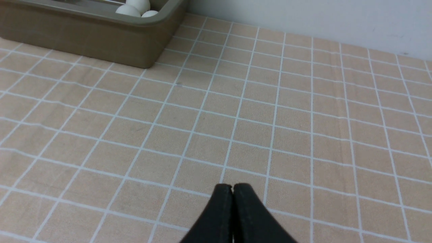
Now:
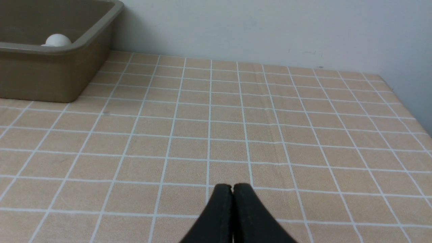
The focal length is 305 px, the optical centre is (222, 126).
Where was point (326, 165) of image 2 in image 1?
[393, 173]
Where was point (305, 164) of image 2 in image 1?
[370, 169]
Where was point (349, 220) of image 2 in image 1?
[406, 237]
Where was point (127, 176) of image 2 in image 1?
[194, 154]
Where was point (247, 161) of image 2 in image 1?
[310, 156]
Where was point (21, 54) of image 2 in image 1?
[108, 22]
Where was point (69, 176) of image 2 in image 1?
[144, 146]
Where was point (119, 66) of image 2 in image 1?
[192, 32]
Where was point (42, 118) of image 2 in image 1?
[122, 83]
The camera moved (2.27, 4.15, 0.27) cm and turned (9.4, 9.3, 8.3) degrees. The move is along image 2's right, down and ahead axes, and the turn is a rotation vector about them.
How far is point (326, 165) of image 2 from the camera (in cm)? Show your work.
Same point in image 1: (393, 173)
Lens distortion: small
Corrected for the turn = (393, 173) rotated by (-9.4, -9.3, -8.3) degrees = (345, 199)
Disparity in y = 199 - 165 = 34 px
Pixels from centre = 199 - 126 = 73 px
Depth = (focal length * move down - pixels from centre * move ahead) / disparity = (305 * 4.15 - 73 * 0.27) / 34 = (1265.75 - 19.71) / 34 = 1246.04 / 34 = 36.6 cm
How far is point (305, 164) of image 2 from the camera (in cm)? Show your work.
Same point in image 1: (370, 169)
Lens distortion: small
Corrected for the turn = (370, 169) rotated by (-9.4, -9.3, -8.3) degrees = (324, 199)
Disparity in y = 199 - 164 = 35 px
Pixels from centre = 199 - 126 = 73 px
Depth = (focal length * move down - pixels from centre * move ahead) / disparity = (305 * 4.15 - 73 * 0.27) / 35 = (1265.75 - 19.71) / 35 = 1246.04 / 35 = 35.6 cm
